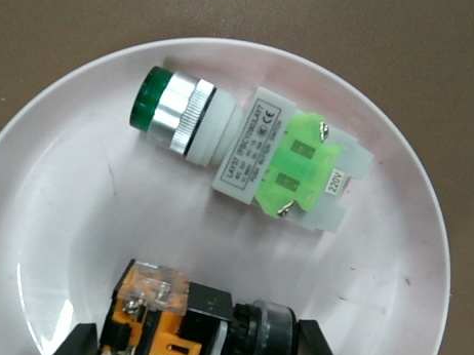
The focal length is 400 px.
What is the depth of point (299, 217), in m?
0.140
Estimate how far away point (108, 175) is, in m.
0.155
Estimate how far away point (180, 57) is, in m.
0.142
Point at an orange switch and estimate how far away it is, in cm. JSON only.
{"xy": [190, 333], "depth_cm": 12.7}
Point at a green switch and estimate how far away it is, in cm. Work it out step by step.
Pixel: (246, 147)
Opposite edges: (138, 90), (344, 188)
Span in pixels = sqrt((344 - 138)**2 + (188 - 90)**2) = 228 px
Actual span ~ 7.9 cm
Distance from the camera = focal length * actual span / span in pixels = 400 * 7.9 / 228 = 13.9 cm
